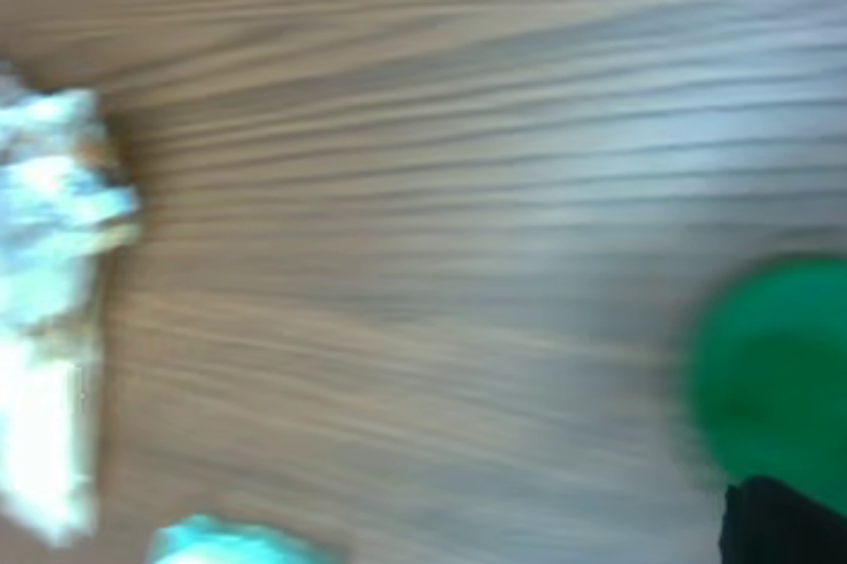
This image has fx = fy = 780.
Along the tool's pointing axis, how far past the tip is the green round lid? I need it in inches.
5.3 inches
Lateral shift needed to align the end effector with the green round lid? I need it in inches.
right: 6.0 inches
